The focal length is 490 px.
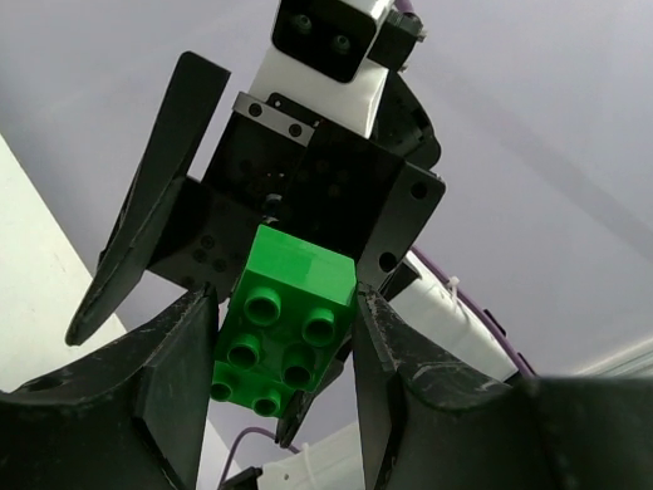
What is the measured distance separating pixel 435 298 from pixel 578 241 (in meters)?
0.531

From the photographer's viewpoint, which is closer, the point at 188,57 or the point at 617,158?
the point at 188,57

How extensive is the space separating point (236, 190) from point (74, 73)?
593 millimetres

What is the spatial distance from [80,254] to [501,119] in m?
0.665

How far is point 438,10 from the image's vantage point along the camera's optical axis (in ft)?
2.274

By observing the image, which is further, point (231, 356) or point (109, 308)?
point (109, 308)

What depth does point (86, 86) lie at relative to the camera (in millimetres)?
687

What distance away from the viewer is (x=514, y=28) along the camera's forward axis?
2.333 feet

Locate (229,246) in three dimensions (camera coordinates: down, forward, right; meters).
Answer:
(0.001, 0.227, -0.045)

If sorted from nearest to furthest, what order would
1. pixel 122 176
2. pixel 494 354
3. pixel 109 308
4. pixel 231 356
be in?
pixel 231 356 → pixel 109 308 → pixel 494 354 → pixel 122 176

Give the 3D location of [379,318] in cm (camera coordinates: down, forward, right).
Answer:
(1.6, 11.2, 1.2)

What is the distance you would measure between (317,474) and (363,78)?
0.437m

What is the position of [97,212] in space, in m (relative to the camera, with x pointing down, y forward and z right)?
(-0.049, 0.733, -0.350)

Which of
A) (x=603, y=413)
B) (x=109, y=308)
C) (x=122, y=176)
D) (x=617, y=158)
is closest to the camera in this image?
(x=603, y=413)

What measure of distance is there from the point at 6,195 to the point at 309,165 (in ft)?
1.762

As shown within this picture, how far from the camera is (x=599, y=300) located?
834 millimetres

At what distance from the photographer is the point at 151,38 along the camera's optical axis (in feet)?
2.240

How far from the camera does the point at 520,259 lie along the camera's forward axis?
0.799 metres

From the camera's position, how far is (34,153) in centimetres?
69.3

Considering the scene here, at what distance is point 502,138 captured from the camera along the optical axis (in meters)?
0.748

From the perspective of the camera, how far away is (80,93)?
2.257 feet

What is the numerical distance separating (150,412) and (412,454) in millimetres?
43

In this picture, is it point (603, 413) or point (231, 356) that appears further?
point (231, 356)
